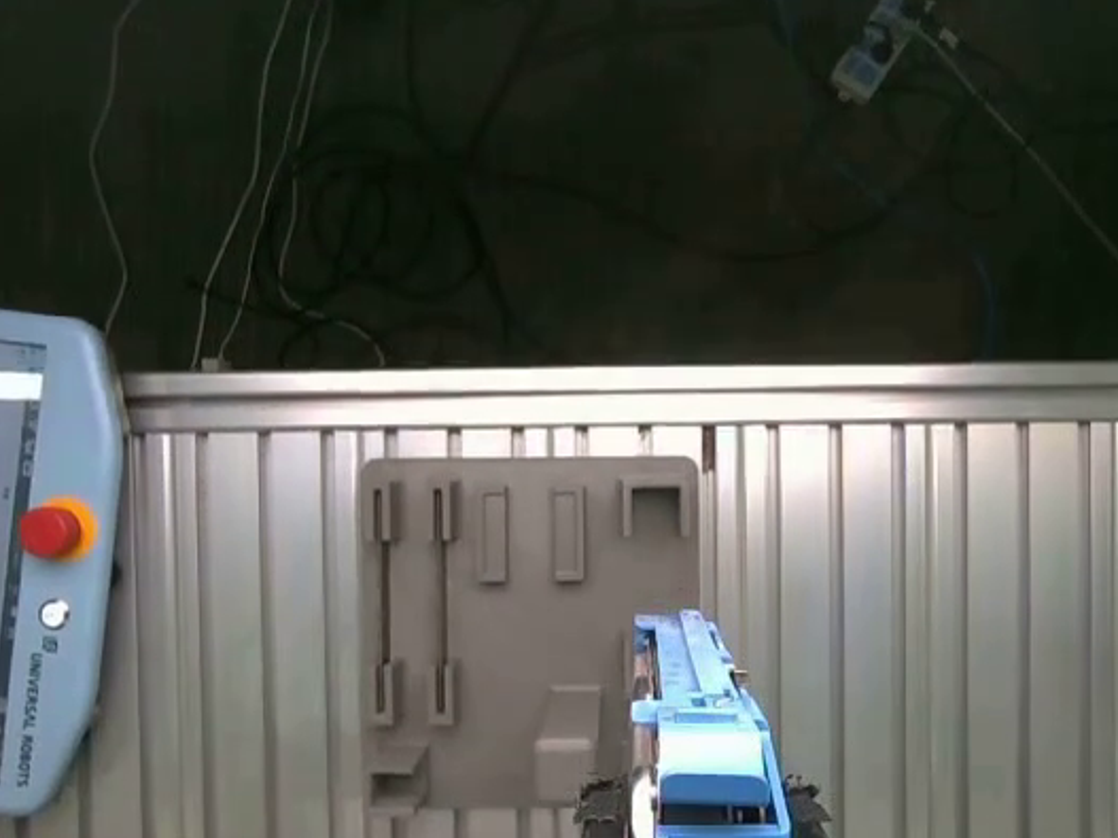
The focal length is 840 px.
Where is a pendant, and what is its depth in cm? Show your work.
Pixel: (20, 614)
Edge pixels: (39, 315), (39, 807)
Span in pixels = 807 − 315 = 492 px
Actual span ≈ 29.0 cm
Distance = focal length × actual span / span in pixels = 840 × 29.0 / 492 = 49.5 cm
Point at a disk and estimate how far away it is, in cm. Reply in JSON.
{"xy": [707, 794], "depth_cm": 13.4}
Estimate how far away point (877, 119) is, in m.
1.357
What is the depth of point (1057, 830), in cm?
53.4
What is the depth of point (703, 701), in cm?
16.8
